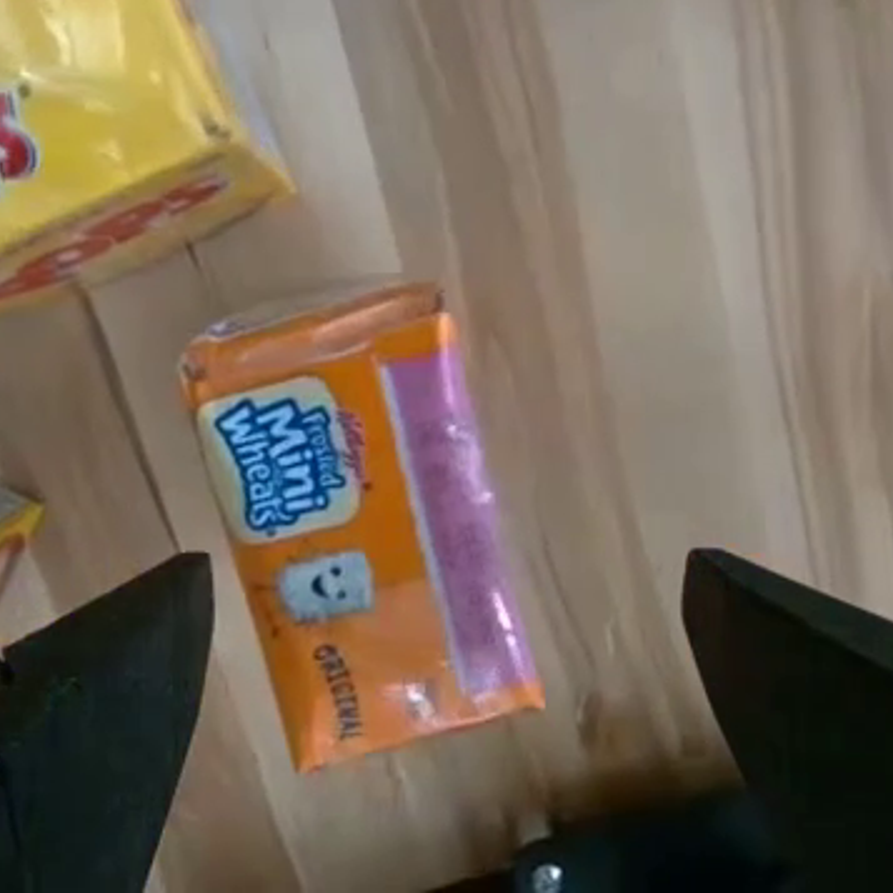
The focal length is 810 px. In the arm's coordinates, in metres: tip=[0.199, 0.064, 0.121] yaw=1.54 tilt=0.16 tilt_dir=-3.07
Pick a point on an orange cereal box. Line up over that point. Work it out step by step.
Orange cereal box: at (323, 383)
Where the gripper would land: (452, 551)
Offset right in the picture ≈ -0.019 m
Offset up in the picture ≈ 0.025 m
Picture right, in the arm's axes = (cos(yaw), sin(yaw)) = (cos(1.54), sin(1.54)) = (0.031, 1.000)
Picture up, in the arm's axes = (-sin(yaw), cos(yaw)) = (-1.000, 0.031)
Move = offset right * picture right + offset up * picture up = -0.019 * (0.031, 1.000) + 0.025 * (-1.000, 0.031) = (-0.026, -0.018) m
New position = tip + move = (0.199, 0.064) + (-0.026, -0.018) = (0.173, 0.046) m
Distance to move = sqrt((-0.026)^2 + (-0.018)^2) = 0.032 m
Lined up to begin with (within 0.02 m)? 0.032 >= 0.02, so no
